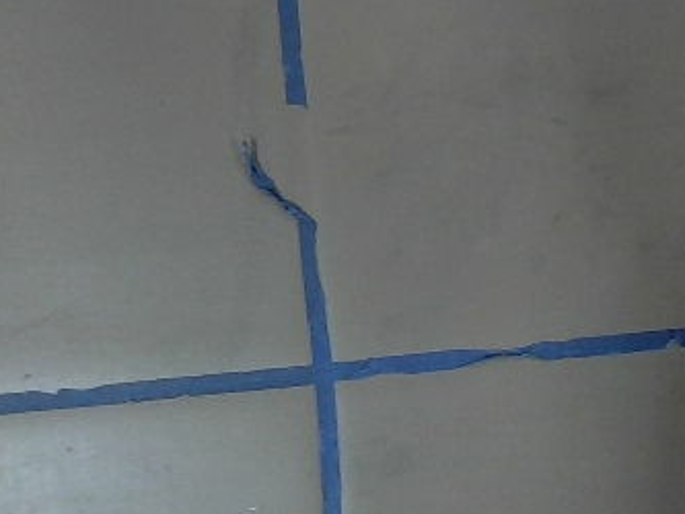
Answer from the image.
Depth to the spot at (601, 79), please. -> 18.5 inches
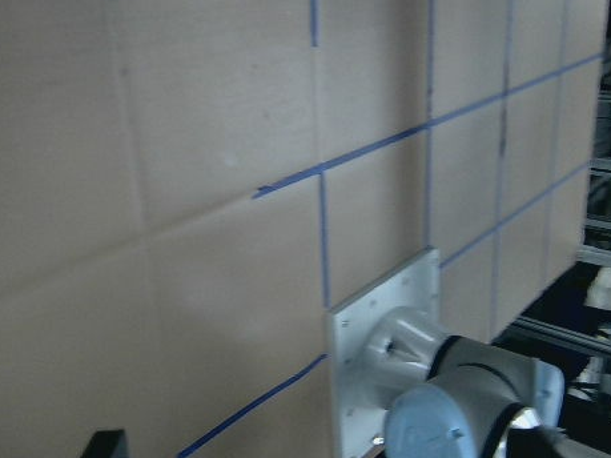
Depth to the spot at (80, 332), please. -> 20.4 inches
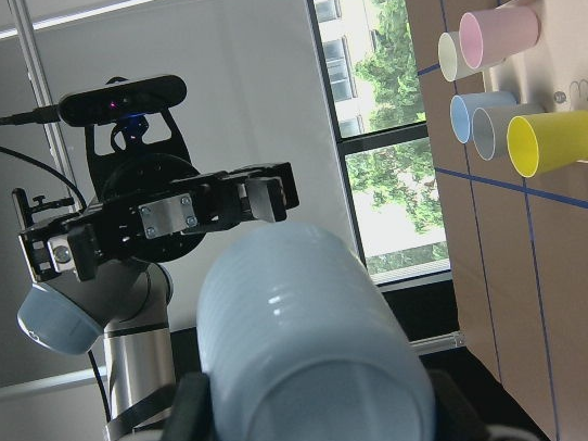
Depth to the spot at (266, 350), please. -> 4.6 inches
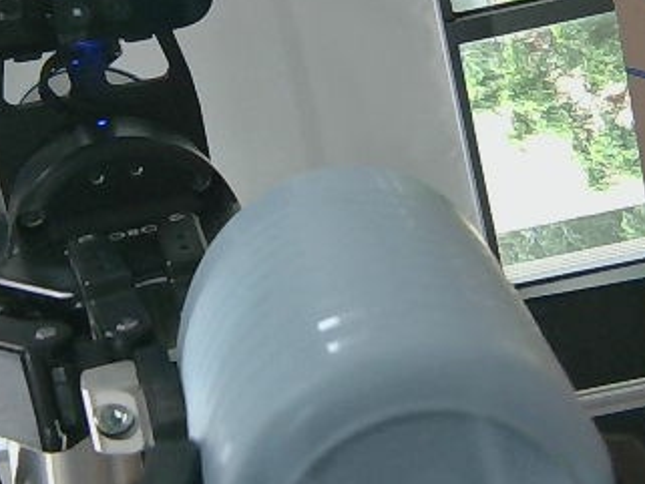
Depth to the spot at (288, 121), please. -> 93.1 inches
